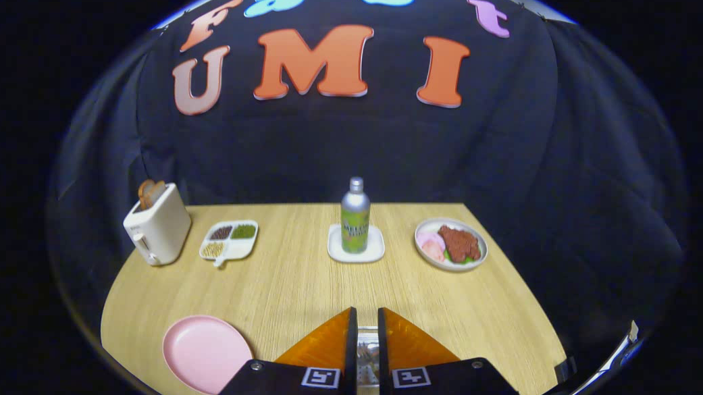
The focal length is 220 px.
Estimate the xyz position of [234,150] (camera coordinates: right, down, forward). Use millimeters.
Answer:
(-425, -204, 713)

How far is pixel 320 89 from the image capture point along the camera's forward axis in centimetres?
59.9

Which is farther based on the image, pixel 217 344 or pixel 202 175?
pixel 202 175

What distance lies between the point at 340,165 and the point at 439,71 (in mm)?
491

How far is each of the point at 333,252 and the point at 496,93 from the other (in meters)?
0.780

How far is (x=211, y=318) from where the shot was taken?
0.924ft

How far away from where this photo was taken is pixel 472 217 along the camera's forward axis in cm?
66.1

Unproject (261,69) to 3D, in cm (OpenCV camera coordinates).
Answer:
(-29.6, -48.0, 55.3)

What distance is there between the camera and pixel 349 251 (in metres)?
0.509

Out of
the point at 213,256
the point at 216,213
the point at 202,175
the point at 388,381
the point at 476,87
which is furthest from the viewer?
the point at 202,175

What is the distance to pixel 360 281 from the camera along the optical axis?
0.433 metres

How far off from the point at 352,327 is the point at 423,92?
0.702 metres

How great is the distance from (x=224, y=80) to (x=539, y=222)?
1252mm

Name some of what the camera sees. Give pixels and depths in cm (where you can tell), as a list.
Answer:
- metal bottle (354, 216): 45.1 cm
- divided white dish (229, 240): 52.4 cm
- pink plate (207, 353): 22.6 cm
- wire cutlery holder (369, 373)
- white toaster (157, 229)
- wooden table (309, 287): 41.5 cm

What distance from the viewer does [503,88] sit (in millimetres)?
539

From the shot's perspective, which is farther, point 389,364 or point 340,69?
point 340,69

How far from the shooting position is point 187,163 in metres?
0.737

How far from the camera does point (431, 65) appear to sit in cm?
53.2
